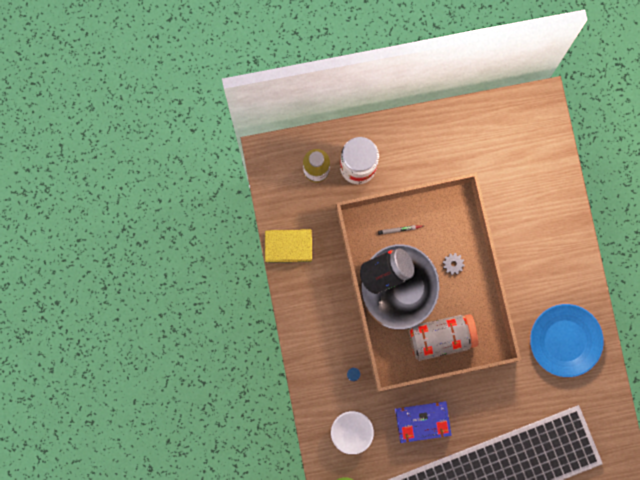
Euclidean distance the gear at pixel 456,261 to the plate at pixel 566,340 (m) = 0.28
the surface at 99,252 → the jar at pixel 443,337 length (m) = 1.26
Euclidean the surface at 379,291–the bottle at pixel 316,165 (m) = 0.29
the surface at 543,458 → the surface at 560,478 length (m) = 0.05
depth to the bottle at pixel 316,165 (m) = 3.08
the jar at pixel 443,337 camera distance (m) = 3.08
